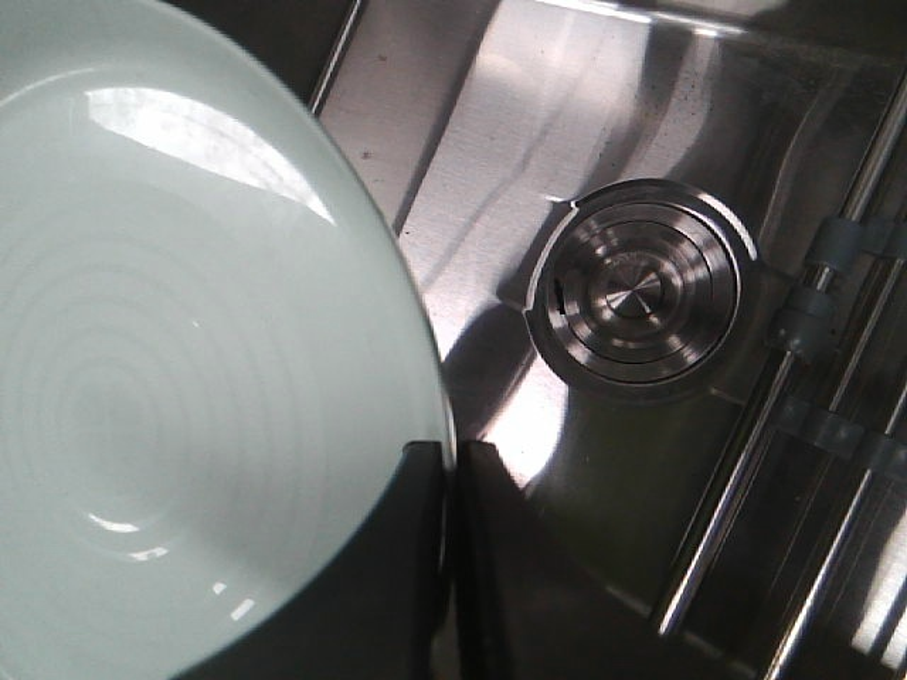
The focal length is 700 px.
What sign is the round steel drain's horizontal offset from centre if rightward counts as positive, positive or negative? Return JSON. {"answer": "positive"}
To hold on to the round steel drain with a single half-width crop, which side should I cut away, left or right? Return JSON. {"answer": "left"}
